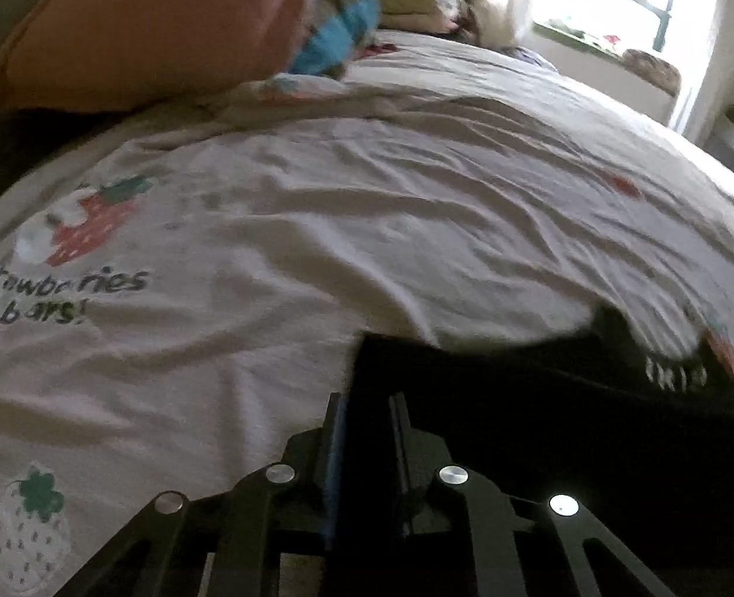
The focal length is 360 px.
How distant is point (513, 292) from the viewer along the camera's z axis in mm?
222

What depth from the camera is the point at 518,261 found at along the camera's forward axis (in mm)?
243

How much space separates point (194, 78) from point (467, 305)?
38.5 cm

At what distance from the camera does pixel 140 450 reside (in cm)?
13.1

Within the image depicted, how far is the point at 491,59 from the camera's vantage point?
0.968 meters

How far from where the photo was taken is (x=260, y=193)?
259 mm

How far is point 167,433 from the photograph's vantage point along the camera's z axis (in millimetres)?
139

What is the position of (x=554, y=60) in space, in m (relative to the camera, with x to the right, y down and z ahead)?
(1.272, -1.649, 1.827)

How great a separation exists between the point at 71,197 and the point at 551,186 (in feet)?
1.552

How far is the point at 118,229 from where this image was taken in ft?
0.748

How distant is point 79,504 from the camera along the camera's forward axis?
10.5 cm

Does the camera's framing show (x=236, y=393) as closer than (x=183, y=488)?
No

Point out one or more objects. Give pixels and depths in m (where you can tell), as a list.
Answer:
- pink pillow (149, 27)
- small black garment (569, 432): 0.151 m
- white strawberry-print bed sheet (247, 251): 0.218 m

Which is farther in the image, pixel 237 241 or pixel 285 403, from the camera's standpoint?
pixel 237 241

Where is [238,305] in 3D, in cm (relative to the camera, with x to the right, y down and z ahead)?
(-7.1, 0.3, 19.0)

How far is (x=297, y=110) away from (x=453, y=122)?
17.4cm

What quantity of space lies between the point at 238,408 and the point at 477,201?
0.797ft
